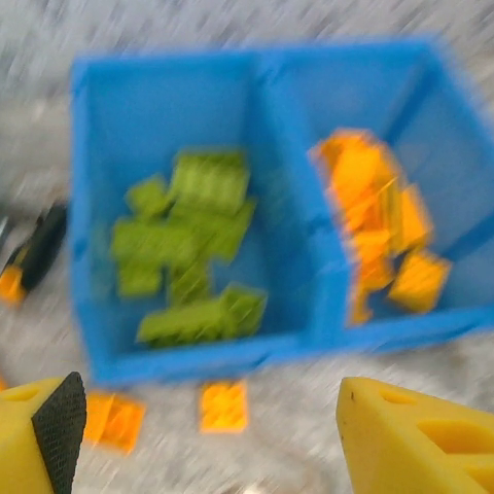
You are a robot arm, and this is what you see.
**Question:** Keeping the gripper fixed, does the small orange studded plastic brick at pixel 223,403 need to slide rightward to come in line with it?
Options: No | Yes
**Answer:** No

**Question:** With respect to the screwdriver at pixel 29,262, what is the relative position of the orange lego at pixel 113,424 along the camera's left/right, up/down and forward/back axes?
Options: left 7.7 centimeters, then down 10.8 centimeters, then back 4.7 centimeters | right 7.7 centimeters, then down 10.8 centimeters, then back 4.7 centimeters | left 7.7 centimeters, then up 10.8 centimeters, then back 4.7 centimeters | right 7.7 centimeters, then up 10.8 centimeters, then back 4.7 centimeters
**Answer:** right 7.7 centimeters, then down 10.8 centimeters, then back 4.7 centimeters

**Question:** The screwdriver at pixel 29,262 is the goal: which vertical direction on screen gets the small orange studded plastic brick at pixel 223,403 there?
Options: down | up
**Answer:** up

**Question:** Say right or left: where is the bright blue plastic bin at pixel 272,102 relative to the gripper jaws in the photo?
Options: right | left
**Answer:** right

